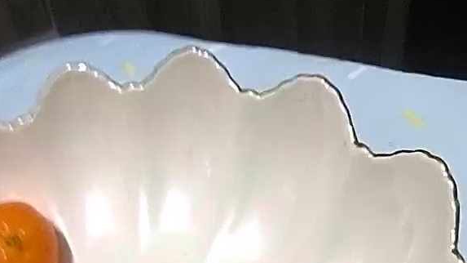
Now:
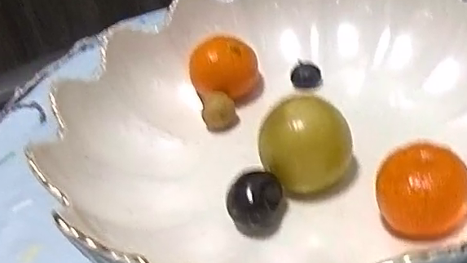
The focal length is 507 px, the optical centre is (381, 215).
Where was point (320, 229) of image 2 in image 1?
out of view
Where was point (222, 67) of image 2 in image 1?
out of view
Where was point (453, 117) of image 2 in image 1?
out of view
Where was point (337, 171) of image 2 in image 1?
out of view
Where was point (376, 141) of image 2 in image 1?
out of view
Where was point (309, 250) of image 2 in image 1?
out of view
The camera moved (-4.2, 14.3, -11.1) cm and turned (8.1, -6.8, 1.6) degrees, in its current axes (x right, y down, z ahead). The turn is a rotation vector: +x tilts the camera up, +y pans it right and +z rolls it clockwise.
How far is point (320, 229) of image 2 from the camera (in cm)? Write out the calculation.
Match in image 1: out of view, so can't triangulate
Depth ≈ 24.1 cm
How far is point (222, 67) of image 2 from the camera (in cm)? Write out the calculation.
Match in image 1: out of view, so can't triangulate
Depth ≈ 29.3 cm
